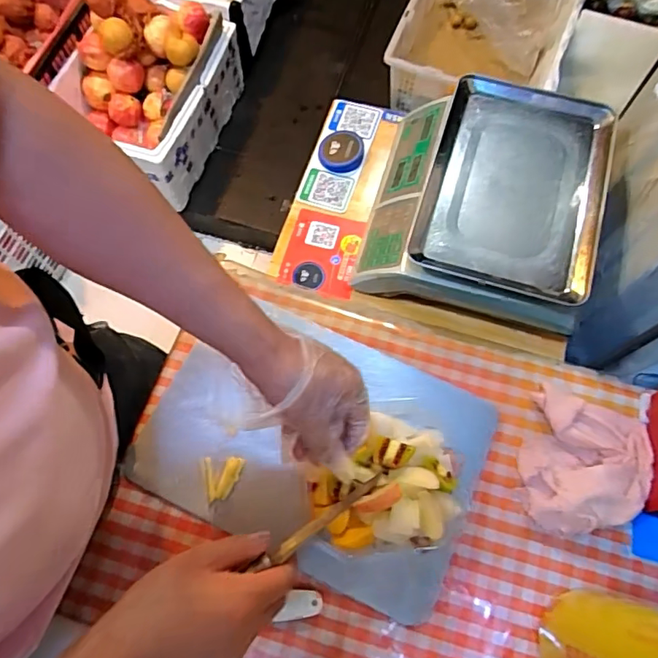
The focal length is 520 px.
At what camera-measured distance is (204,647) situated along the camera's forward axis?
34.8cm

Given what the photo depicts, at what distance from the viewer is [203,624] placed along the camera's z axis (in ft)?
1.129

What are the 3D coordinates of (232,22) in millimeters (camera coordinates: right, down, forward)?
(-296, -936, 1584)

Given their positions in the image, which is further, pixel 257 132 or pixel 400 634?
pixel 257 132

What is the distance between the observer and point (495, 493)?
0.544 metres

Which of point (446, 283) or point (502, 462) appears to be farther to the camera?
point (446, 283)

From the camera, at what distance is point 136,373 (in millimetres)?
617

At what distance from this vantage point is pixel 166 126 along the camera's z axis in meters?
1.474

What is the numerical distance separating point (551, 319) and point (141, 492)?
22.25 inches

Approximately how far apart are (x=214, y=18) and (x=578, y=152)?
126.0 centimetres

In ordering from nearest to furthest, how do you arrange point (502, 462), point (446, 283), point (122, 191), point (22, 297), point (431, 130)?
point (122, 191)
point (22, 297)
point (502, 462)
point (446, 283)
point (431, 130)

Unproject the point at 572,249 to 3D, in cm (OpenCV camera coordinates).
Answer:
(32.8, -10.7, 69.8)

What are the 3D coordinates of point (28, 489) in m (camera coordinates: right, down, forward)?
(-0.180, 0.096, 0.311)

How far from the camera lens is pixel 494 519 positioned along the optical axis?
0.535 metres

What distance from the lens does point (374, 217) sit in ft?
2.705

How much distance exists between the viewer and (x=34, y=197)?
0.322 metres

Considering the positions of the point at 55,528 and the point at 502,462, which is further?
the point at 502,462

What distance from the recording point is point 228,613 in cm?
34.8

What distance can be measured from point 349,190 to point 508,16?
832 mm

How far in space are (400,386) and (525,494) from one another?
0.168 metres

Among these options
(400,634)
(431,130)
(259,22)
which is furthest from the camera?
(259,22)

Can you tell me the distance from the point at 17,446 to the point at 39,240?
13.8 centimetres

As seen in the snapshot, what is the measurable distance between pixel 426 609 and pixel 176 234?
415 millimetres
